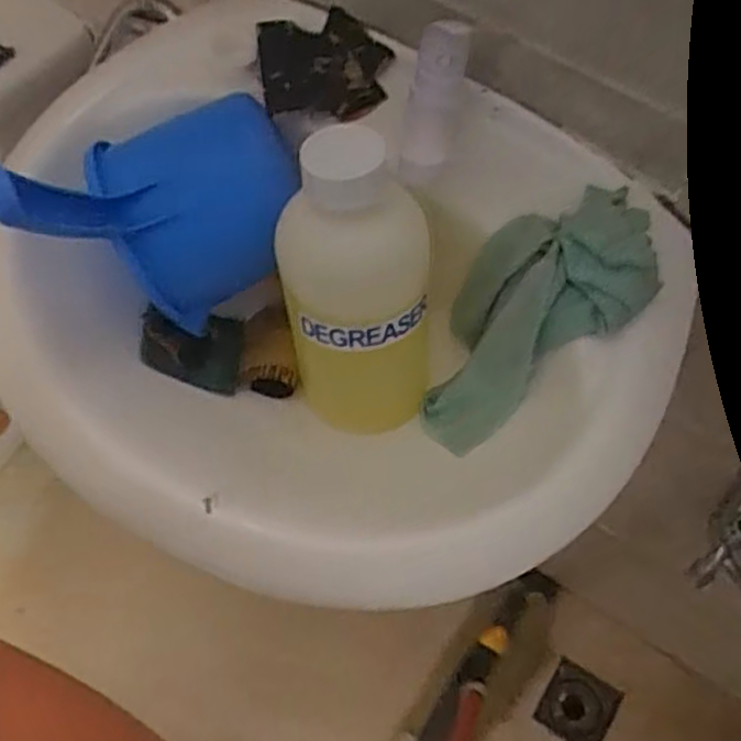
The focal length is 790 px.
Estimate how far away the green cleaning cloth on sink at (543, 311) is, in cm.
55.3
